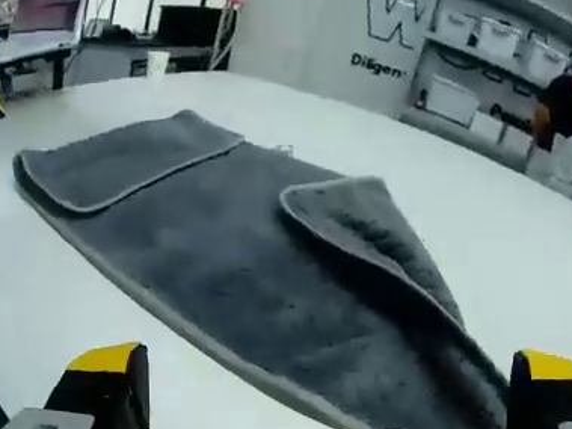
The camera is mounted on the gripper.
[request] Range to the spot at pixel <343, 85>?
[A] 1.21 metres
[B] 2.62 metres
[reply] [B] 2.62 metres
[request] Camera distance of the spot at pixel <124, 354>?
[A] 0.14 metres
[B] 0.09 metres
[C] 0.22 metres
[reply] [B] 0.09 metres
[request] Depth reading at the spot at pixel <568, 55>?
[A] 1.63 metres
[B] 4.58 metres
[C] 2.73 metres
[D] 0.97 metres
[reply] [A] 1.63 metres
[request] Please verify whether the lens is less than 0.99 metres from the spot at pixel <272, 2>.
[A] No
[B] Yes
[reply] [A] No
[request] Is it more than 0.08 metres from the camera to the spot at pixel <52, 287>?
[A] Yes
[B] No
[reply] [A] Yes
[request] Give the depth of the spot at pixel <119, 3> relative to the camera.
[A] 2.54 metres
[B] 3.71 metres
[reply] [B] 3.71 metres
